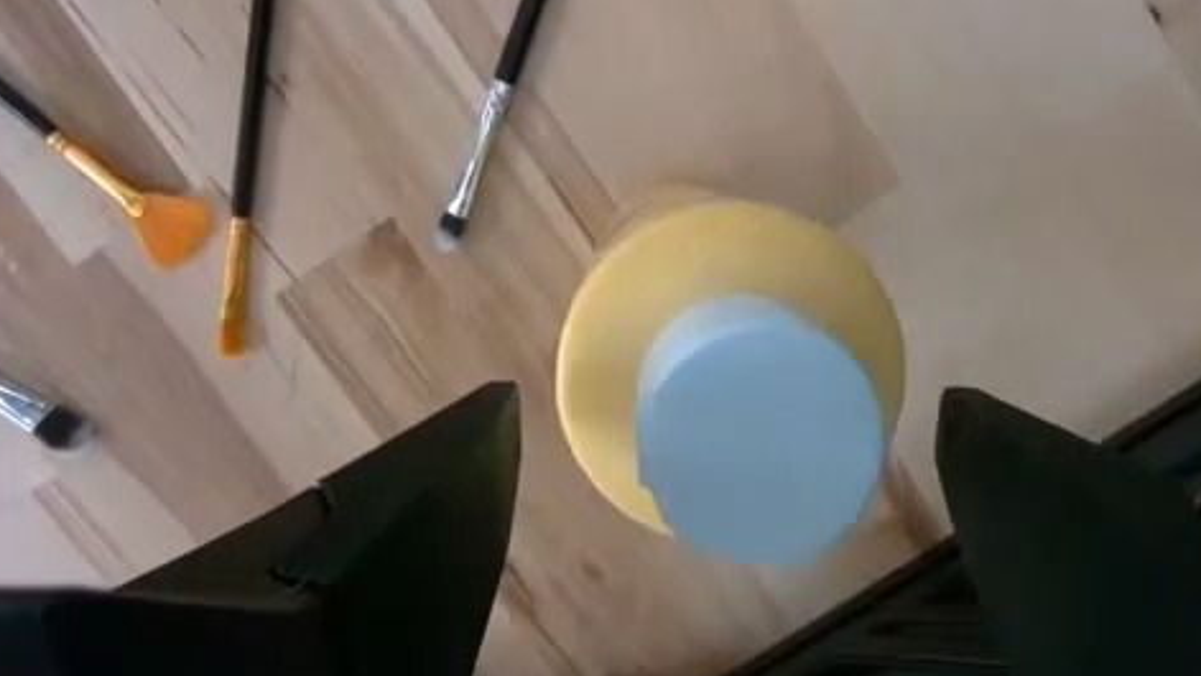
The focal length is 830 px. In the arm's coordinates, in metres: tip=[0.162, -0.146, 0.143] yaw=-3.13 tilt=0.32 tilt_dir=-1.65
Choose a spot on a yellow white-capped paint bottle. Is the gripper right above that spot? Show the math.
Yellow white-capped paint bottle: pixel (730, 404)
Where the gripper would land: (735, 439)
Error right in the picture ≈ -0.003 m
Error up in the picture ≈ 0.008 m
Picture right, in the arm's axes = (cos(yaw), sin(yaw)) = (cos(-3.13), sin(-3.13)) = (-1.000, -0.012)
Picture up, in the arm's axes = (-sin(yaw), cos(yaw)) = (0.012, -1.000)
Move = error right × picture right + error up × picture up = -0.003 × (-1.000, -0.012) + 0.008 × (0.012, -1.000) = (0.003, -0.008) m
New position = tip + move = (0.162, -0.146) + (0.003, -0.008) = (0.165, -0.154) m
Length of the move = √(0.003² + (-0.008)²) = 0.009 m
Lined up (within 0.02 m)? 0.009 < 0.02, so yes
